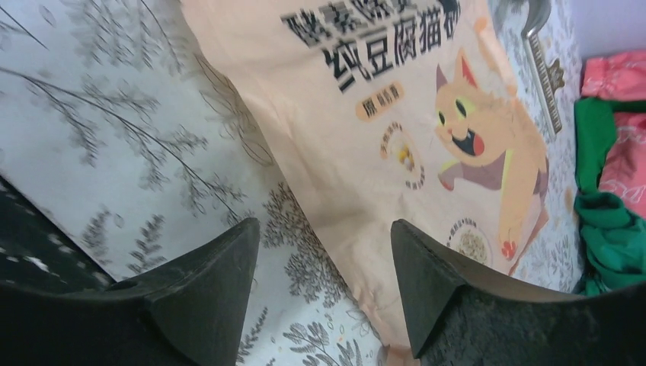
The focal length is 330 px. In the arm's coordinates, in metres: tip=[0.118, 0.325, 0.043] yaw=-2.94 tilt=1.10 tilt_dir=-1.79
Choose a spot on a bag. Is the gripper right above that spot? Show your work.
Bag: pixel (373, 80)
Where the gripper would land: (280, 224)
Error right in the image ≈ 0.034 m
Error up in the image ≈ 0.078 m
Image right, in the arm's axes = (cos(yaw), sin(yaw)) = (cos(-2.94), sin(-2.94)) = (-0.980, -0.200)
Image up, in the arm's axes = (-sin(yaw), cos(yaw)) = (0.200, -0.980)
Move = error right × image right + error up × image up = 0.034 × (-0.980, -0.200) + 0.078 × (0.200, -0.980) = (-0.018, -0.083) m
Target = tip + move = (0.118, 0.325) + (-0.018, -0.083) = (0.100, 0.242) m
Length of the move = √((-0.018)² + (-0.083)²) = 0.085 m
Lined up (within 0.02 m)? 0.085 ≥ 0.02, so no
